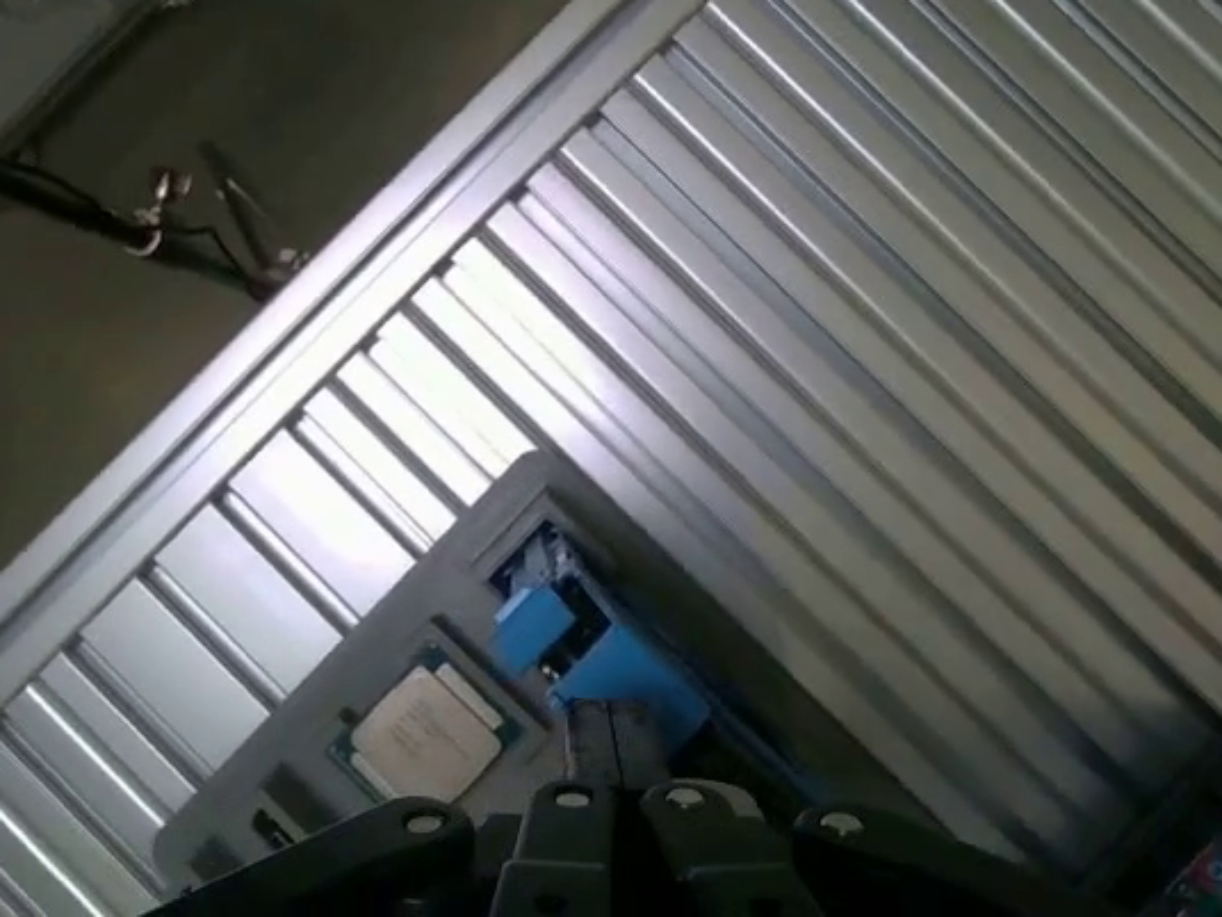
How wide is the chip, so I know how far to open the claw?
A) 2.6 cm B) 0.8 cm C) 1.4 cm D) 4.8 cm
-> D
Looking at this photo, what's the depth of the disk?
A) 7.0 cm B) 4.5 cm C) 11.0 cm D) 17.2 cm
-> D
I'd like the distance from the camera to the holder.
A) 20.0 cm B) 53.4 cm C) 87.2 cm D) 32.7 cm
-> D
